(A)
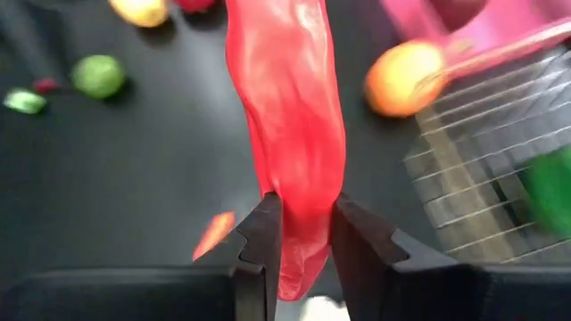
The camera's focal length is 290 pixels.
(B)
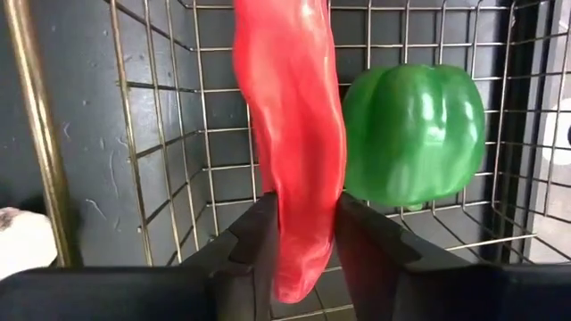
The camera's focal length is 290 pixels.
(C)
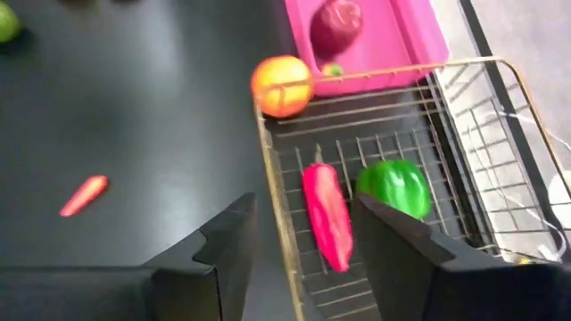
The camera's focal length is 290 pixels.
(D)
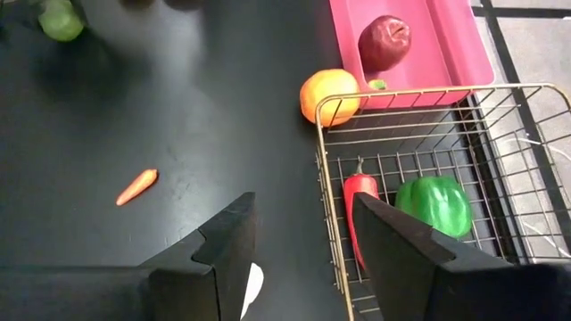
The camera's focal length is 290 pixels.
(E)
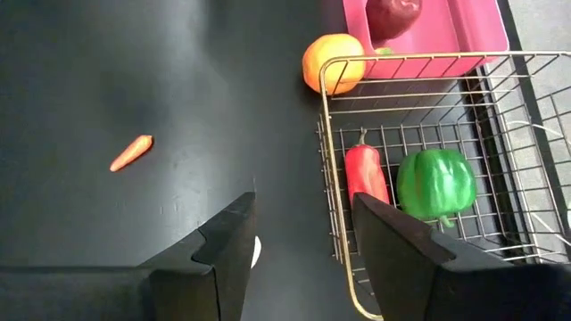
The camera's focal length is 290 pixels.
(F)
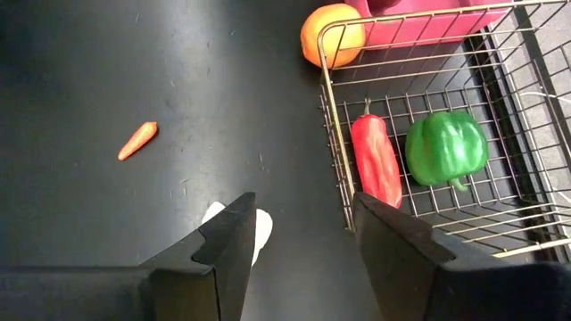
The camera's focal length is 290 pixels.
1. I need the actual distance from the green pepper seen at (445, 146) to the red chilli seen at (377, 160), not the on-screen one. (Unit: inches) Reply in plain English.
Measured in 3D, the distance from the green pepper seen at (445, 146) to the red chilli seen at (377, 160) is 2.7 in.
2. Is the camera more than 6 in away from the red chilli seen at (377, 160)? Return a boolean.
True
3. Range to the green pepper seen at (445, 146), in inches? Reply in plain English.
The green pepper seen at (445, 146) sits 11.6 in from the camera.
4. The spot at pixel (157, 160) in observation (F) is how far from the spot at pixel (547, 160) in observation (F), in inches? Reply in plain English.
Between the spot at pixel (547, 160) in observation (F) and the spot at pixel (157, 160) in observation (F), the distance is 18.8 in.
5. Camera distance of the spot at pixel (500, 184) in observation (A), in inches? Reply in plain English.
The depth of the spot at pixel (500, 184) in observation (A) is 11.8 in.
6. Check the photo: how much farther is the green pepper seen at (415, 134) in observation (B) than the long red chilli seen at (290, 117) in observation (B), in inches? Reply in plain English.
The camera's distance to the green pepper seen at (415, 134) in observation (B) is greater than its distance to the long red chilli seen at (290, 117) in observation (B) by 1.8 in.
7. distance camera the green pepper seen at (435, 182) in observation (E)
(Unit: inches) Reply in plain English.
Relative to the camera, the green pepper seen at (435, 182) in observation (E) sits at a depth of 11.9 in.
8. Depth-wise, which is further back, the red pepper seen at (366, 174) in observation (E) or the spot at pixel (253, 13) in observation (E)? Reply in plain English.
Of the red pepper seen at (366, 174) in observation (E) and the spot at pixel (253, 13) in observation (E), the one farther from the camera is the spot at pixel (253, 13) in observation (E).
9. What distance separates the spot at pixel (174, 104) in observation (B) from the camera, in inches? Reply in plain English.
Measured from the camera, the spot at pixel (174, 104) in observation (B) is 7.3 in away.
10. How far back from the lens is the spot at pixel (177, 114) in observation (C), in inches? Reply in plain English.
Relative to the camera, the spot at pixel (177, 114) in observation (C) sits at a depth of 14.6 in.
